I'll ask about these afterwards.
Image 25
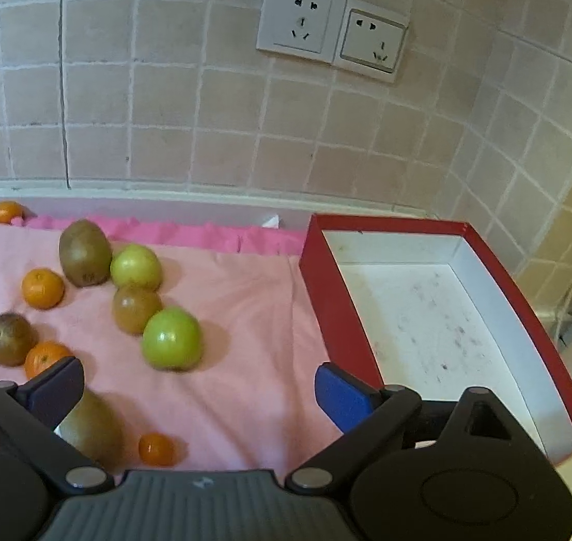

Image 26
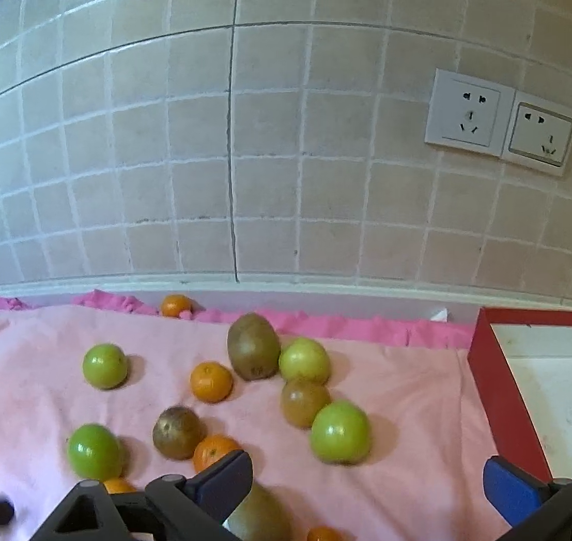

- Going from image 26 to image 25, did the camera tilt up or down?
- Down.
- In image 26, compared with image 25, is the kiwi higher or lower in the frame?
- Lower.
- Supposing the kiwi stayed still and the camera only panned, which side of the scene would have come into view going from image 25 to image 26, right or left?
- Left.
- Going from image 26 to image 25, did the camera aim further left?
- No.
